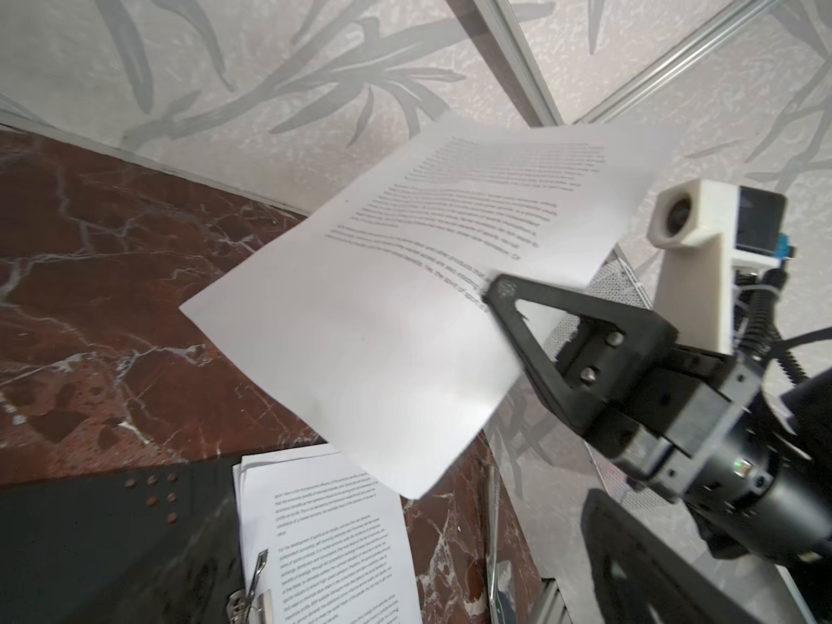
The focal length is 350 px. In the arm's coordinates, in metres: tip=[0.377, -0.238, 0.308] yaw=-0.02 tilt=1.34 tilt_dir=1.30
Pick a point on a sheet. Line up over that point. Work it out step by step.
Sheet: at (350, 317)
Going straight down, the gripper lands at: (90, 612)
Error right in the image ≈ 0.011 m
Error up in the image ≈ 0.109 m
Image right, in the arm's axes = (cos(yaw), sin(yaw)) = (cos(-0.02), sin(-0.02)) = (1.000, -0.020)
Image up, in the arm's axes = (-sin(yaw), cos(yaw)) = (0.020, 1.000)
Move = error right · image right + error up · image up = 0.011 · (1.000, -0.020) + 0.109 · (0.020, 1.000) = (0.013, 0.109) m
New position = tip + move = (0.377, -0.238) + (0.013, 0.109) = (0.390, -0.129) m
Distance to move = √(0.013² + 0.109²) = 0.110 m
Already lined up (within 0.02 m)? 0.110 ≥ 0.02, so no
